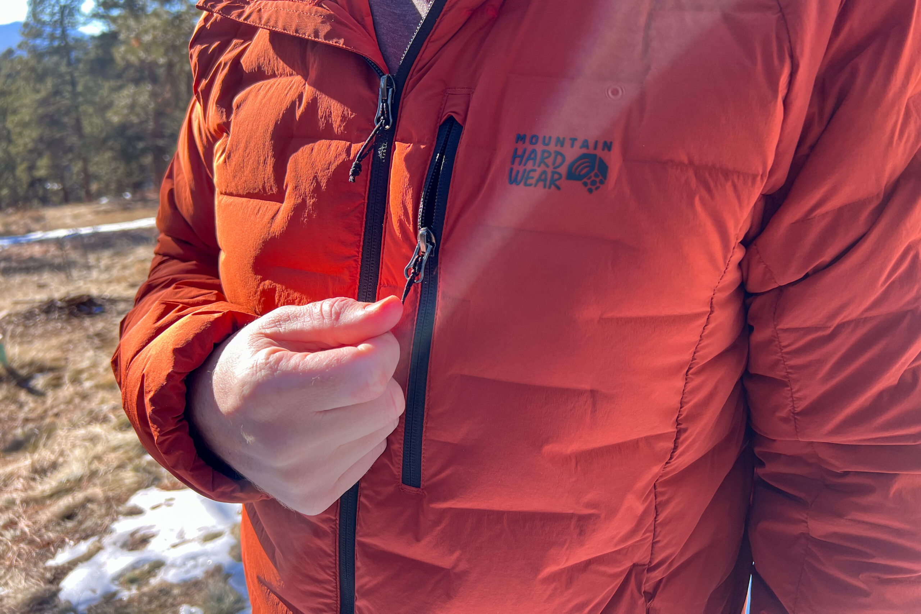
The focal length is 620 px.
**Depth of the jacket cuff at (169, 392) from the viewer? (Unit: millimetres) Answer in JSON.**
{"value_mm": 324}

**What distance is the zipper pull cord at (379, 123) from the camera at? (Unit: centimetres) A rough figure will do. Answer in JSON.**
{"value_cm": 30}

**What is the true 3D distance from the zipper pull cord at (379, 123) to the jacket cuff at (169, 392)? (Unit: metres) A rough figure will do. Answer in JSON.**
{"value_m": 0.18}

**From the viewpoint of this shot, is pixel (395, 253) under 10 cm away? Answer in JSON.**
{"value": false}

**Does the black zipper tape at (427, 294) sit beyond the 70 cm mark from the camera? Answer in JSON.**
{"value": false}

